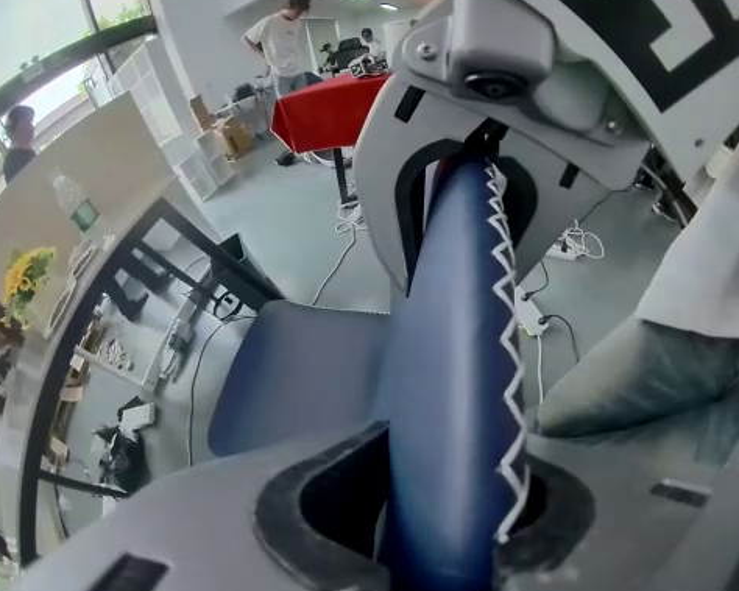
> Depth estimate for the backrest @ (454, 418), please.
approximately 5.0 centimetres
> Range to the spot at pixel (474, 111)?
approximately 6.6 centimetres
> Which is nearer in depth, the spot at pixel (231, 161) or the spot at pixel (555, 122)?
the spot at pixel (555, 122)
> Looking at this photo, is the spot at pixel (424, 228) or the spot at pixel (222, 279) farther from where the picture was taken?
the spot at pixel (222, 279)
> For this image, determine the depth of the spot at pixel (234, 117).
approximately 296.9 centimetres
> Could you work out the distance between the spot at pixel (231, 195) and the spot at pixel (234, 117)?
approximately 184.9 centimetres
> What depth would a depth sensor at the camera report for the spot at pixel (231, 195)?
approximately 232.0 centimetres
